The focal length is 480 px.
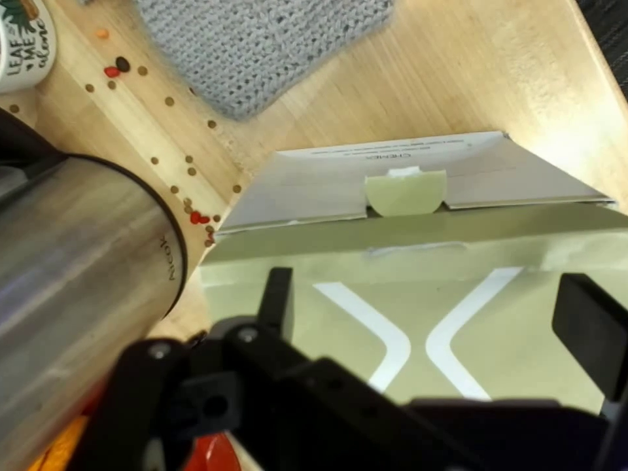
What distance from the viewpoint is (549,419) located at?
3.52 inches

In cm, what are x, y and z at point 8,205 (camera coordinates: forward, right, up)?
(28.2, -17.3, 1.7)

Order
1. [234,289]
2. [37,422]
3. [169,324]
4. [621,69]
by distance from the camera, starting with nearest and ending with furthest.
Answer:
[234,289], [37,422], [169,324], [621,69]

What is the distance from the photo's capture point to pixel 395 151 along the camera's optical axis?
0.293 meters

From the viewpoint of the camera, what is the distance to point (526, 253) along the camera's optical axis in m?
0.159

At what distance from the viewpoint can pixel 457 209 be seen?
0.186 meters

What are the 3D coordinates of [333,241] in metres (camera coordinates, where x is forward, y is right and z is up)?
(0.172, 0.007, -0.002)

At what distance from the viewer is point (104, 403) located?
0.091m

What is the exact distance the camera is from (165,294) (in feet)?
1.159

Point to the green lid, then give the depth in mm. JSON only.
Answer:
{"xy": [416, 261], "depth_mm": 164}

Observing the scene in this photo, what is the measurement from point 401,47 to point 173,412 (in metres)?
0.271

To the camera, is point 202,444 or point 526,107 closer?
point 526,107

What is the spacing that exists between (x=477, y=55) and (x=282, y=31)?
12.5cm

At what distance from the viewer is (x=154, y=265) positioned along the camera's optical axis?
1.107ft

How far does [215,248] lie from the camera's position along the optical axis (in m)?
0.181

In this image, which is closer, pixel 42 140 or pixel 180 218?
pixel 42 140

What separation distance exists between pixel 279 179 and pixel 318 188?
0.114 feet

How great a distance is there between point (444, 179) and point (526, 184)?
4.5 cm
